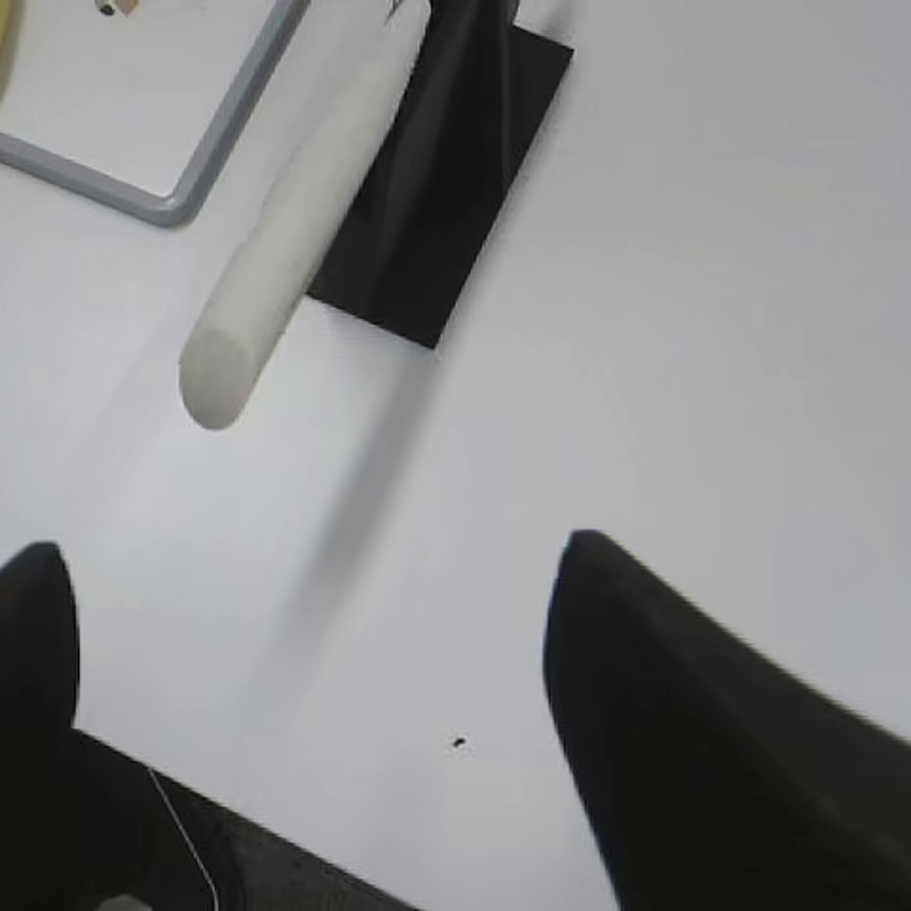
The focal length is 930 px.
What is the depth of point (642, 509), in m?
0.35
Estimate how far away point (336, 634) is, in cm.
33.8
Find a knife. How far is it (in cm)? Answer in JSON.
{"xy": [295, 236], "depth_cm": 22.1}
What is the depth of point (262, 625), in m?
0.34
